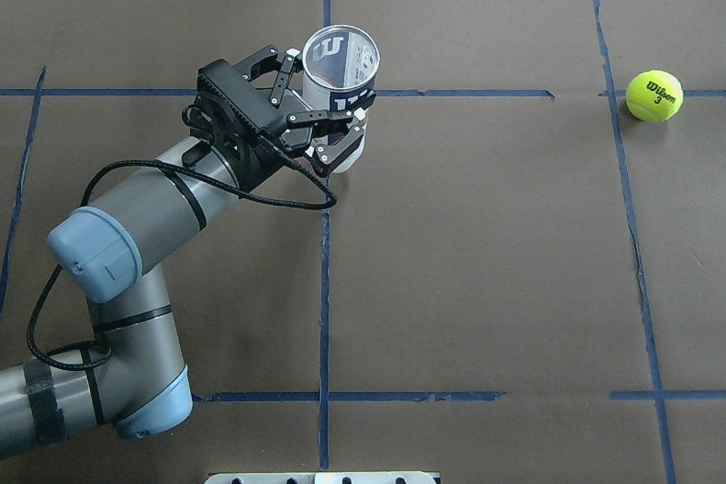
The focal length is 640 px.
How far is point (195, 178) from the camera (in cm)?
54.7
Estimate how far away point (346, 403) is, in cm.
75.5
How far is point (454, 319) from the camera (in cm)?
78.8
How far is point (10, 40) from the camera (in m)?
0.93
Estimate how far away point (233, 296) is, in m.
0.80
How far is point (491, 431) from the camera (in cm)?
74.2
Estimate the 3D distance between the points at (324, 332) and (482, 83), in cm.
40.6
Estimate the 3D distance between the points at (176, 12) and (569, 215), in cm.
62.0
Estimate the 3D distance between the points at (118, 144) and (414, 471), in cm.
55.2
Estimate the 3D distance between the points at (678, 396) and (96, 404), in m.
0.65
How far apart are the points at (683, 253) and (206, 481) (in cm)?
64.1
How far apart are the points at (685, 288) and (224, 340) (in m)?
0.57
